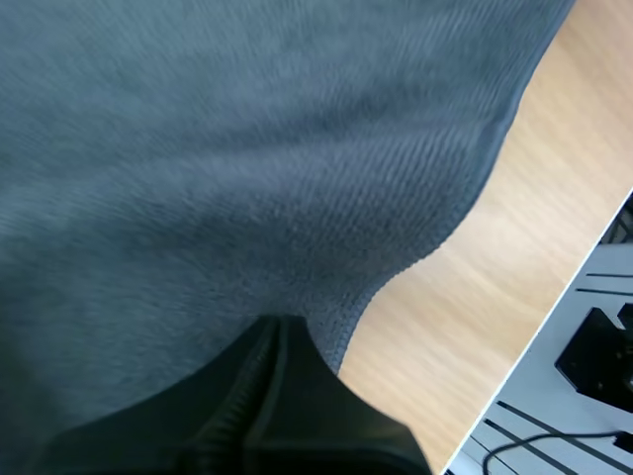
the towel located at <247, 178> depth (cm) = 11.6
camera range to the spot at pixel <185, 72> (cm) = 11.8
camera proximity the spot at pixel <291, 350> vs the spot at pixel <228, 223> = spot at pixel <291, 350>
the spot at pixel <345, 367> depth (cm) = 13.4
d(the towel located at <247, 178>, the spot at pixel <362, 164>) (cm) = 3.6
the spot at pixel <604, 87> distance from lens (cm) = 17.2
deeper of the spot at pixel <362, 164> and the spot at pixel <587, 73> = spot at pixel <587, 73>
